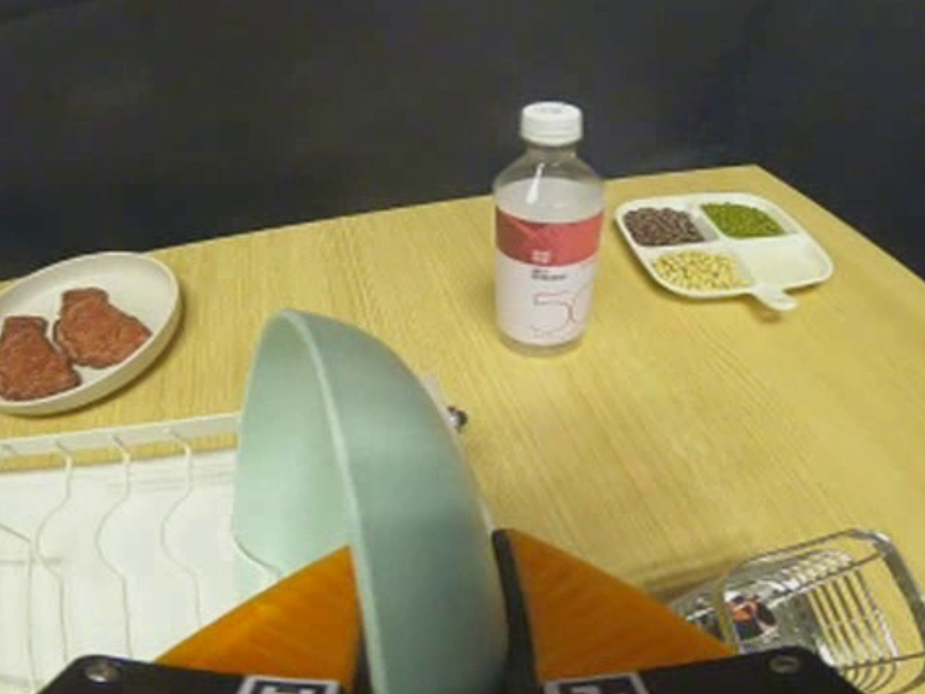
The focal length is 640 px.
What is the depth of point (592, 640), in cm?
8.8
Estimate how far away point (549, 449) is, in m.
0.345
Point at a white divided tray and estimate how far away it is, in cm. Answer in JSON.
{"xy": [784, 261], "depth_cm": 43.3}
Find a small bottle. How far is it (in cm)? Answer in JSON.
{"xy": [549, 193], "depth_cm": 31.7}
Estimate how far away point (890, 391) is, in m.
0.339
